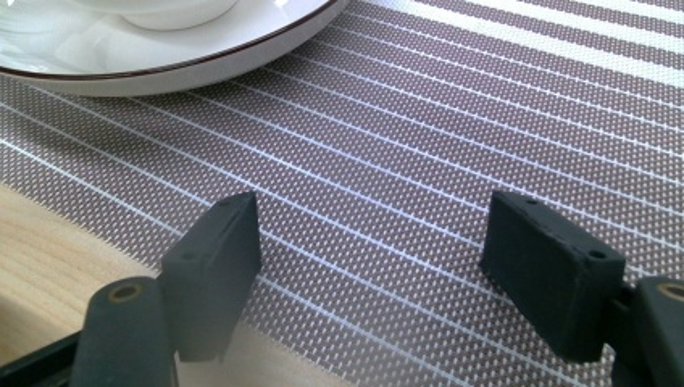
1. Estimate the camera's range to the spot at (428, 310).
The camera is 99mm from the spot at (428, 310).
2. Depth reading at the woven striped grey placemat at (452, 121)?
Around 133mm.
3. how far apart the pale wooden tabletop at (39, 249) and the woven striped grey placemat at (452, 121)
About 147mm.
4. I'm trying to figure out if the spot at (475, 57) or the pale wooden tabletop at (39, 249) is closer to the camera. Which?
The pale wooden tabletop at (39, 249) is nearer the lens.
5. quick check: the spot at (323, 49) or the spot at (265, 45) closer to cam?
The spot at (265, 45) is closest.
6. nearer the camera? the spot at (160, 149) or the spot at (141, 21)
The spot at (160, 149), by the look of it.
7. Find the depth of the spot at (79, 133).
Somewhere near 134mm.
